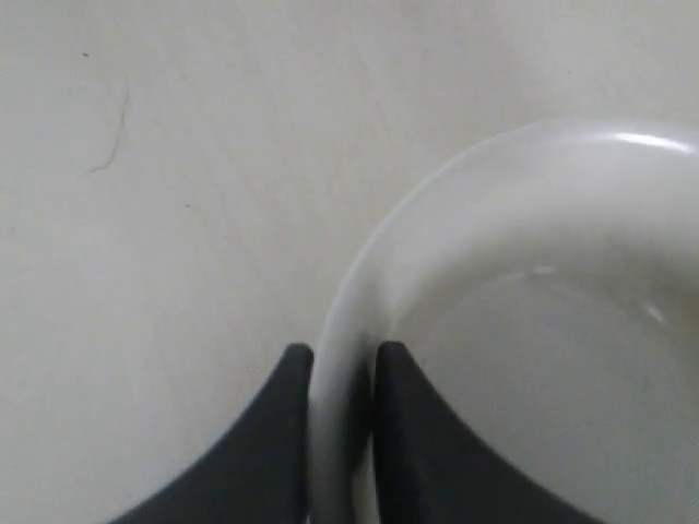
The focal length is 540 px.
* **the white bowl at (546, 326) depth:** 141 mm
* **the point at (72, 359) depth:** 140 mm
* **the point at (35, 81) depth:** 167 mm
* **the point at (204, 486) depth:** 67 mm
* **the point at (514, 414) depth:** 136 mm
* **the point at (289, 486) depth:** 68 mm
